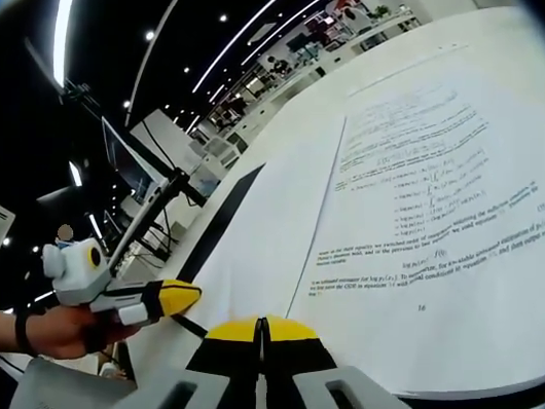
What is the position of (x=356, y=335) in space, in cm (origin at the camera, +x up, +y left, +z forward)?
(-5.5, -3.8, 7.7)

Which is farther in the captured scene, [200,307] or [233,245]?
[233,245]

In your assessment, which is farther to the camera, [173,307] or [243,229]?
[243,229]

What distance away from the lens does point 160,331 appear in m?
0.238

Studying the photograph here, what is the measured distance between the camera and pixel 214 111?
512.6 cm

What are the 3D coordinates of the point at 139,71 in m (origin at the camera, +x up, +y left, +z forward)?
(2.265, 2.100, 2.576)

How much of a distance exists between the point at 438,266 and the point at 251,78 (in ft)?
20.267

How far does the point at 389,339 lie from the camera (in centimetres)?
6.5

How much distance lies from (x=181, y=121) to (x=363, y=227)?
5.832 meters

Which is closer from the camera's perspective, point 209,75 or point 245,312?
point 245,312

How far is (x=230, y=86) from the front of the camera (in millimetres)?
5165

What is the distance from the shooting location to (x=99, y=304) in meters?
0.156

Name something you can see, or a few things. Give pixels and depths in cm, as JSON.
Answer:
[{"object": "printed page", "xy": [414, 251], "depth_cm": 8.5}]

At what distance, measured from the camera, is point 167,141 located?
415.1cm

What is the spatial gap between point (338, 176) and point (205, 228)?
0.311m

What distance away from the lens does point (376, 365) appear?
0.196 ft

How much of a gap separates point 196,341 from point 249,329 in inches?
4.80

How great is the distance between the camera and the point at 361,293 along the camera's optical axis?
0.301 feet
